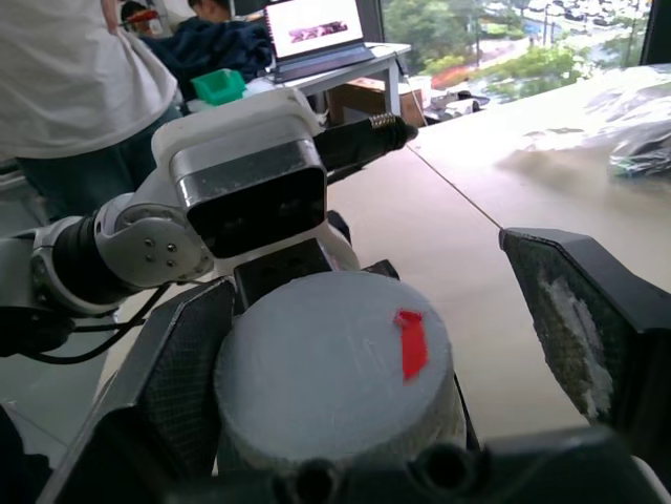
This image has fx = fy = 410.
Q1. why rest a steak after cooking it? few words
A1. So it keeps its juices

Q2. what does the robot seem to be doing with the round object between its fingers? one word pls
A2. Grasping

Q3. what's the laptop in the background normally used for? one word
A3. Computing

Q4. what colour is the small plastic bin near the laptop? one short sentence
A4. The bin is green.

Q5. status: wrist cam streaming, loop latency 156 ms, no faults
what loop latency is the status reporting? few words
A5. 156 ms

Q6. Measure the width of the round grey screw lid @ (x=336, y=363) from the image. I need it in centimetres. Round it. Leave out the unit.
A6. 5

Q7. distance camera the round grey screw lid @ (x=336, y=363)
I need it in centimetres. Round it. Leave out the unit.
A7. 8

